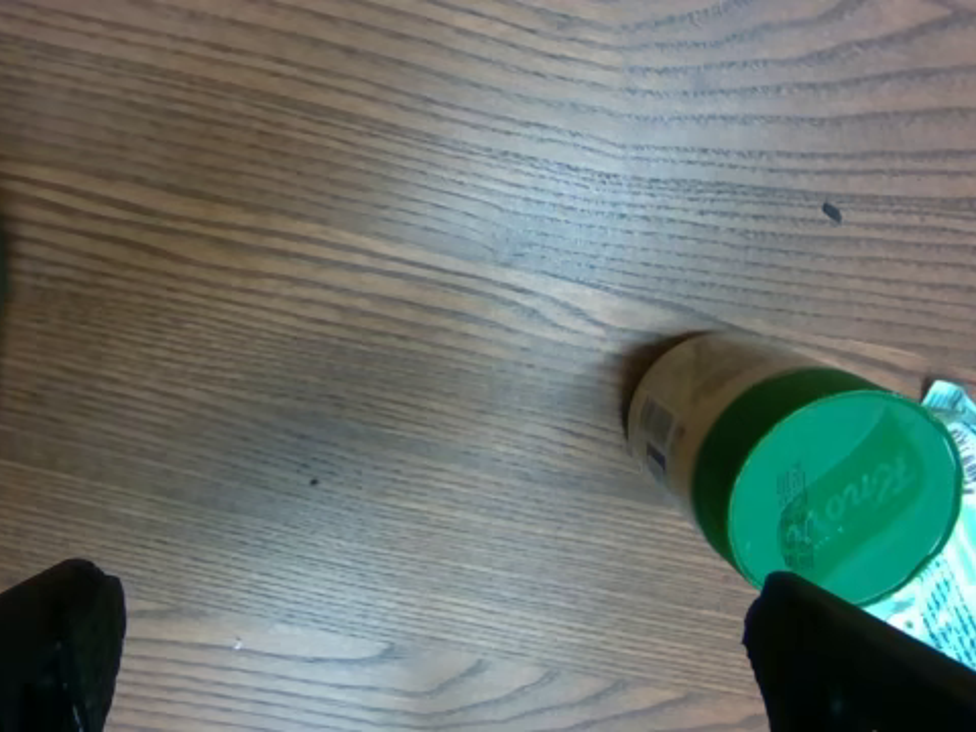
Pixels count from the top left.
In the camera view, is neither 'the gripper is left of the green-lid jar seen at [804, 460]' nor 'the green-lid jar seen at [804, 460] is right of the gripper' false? yes
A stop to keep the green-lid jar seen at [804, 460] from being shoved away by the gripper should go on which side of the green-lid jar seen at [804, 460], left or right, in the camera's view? right
